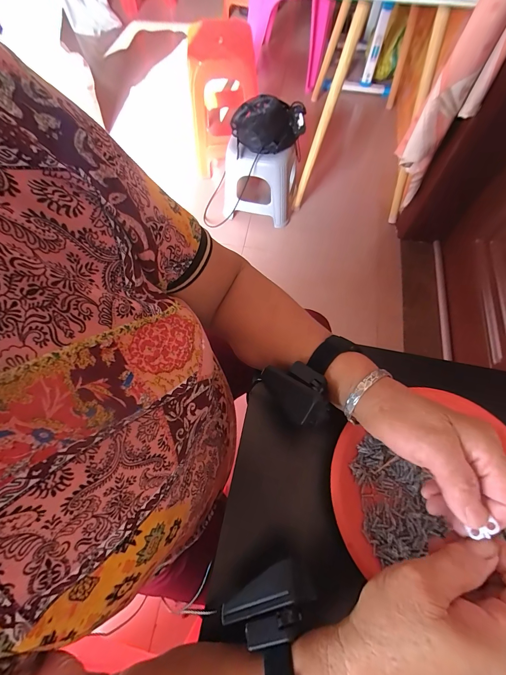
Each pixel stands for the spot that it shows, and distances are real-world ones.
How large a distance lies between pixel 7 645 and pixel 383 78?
2629mm

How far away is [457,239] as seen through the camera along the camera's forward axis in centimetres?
128.4

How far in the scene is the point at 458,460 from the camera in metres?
0.192

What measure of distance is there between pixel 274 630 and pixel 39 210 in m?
0.303

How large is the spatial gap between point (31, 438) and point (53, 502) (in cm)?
4.0

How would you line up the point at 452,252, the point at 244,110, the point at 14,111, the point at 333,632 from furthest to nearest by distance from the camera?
the point at 452,252, the point at 244,110, the point at 333,632, the point at 14,111

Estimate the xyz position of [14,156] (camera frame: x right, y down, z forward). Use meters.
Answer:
(-0.125, -0.095, 0.158)

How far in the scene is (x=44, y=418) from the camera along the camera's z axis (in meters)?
0.170

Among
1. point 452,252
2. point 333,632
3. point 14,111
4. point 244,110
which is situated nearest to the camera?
point 14,111

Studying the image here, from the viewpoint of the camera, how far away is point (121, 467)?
0.205 meters

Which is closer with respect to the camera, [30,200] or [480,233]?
[30,200]

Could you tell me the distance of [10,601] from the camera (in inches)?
6.15

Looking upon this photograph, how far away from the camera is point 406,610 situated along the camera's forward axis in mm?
176

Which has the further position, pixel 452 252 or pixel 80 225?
pixel 452 252

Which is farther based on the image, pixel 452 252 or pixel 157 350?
pixel 452 252

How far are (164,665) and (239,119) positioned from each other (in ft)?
4.491

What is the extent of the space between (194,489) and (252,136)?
1194 mm

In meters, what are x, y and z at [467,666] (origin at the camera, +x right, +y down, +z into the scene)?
(0.112, 0.172, 0.157)

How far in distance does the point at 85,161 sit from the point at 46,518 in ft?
0.691

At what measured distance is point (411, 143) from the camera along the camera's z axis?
3.346 ft

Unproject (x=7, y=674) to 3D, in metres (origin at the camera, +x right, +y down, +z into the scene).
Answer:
(-0.142, 0.194, 0.173)

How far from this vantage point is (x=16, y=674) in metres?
0.177

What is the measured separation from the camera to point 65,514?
6.97 inches
